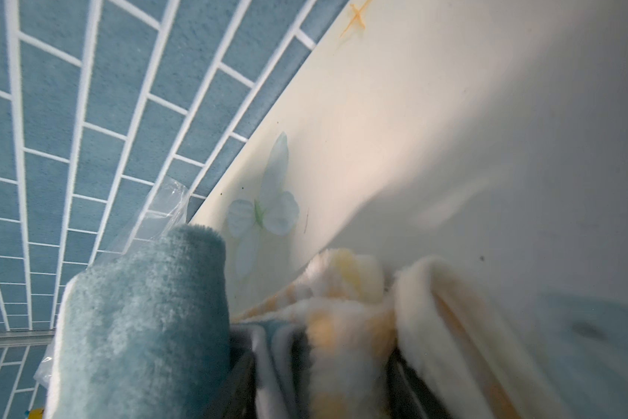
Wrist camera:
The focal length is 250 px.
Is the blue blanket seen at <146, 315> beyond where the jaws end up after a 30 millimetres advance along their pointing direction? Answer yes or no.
no
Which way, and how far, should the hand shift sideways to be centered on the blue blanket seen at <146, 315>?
About 72 millimetres to the left.
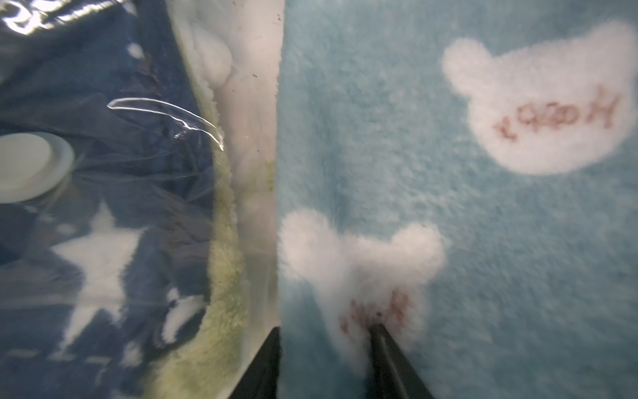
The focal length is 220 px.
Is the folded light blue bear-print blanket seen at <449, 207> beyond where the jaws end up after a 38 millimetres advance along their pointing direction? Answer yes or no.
no
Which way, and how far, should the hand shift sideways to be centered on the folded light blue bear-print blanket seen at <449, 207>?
About 52 millimetres to the right.
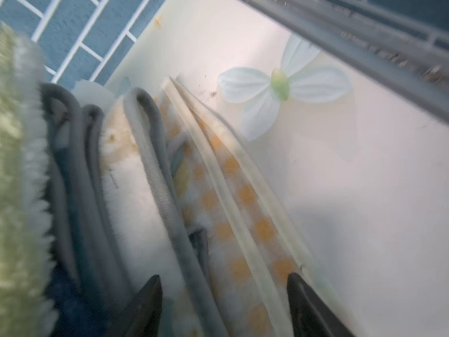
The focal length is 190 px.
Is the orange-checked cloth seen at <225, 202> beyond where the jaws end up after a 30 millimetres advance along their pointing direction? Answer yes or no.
yes
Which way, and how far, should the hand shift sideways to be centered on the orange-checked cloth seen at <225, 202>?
About 4 millimetres to the right.
